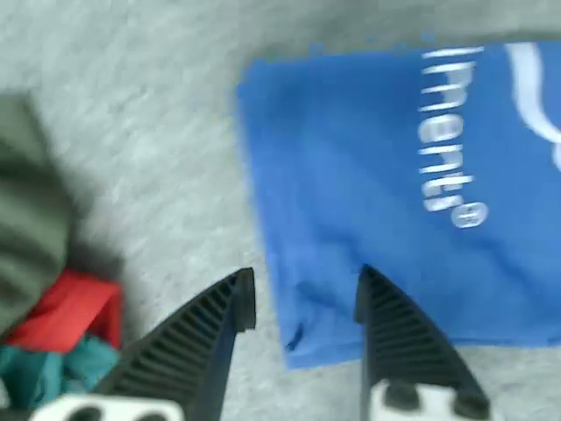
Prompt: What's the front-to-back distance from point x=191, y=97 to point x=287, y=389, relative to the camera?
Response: Approx. 0.053 meters

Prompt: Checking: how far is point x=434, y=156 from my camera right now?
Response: Approx. 0.182 meters

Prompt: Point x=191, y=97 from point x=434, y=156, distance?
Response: Approx. 0.113 meters

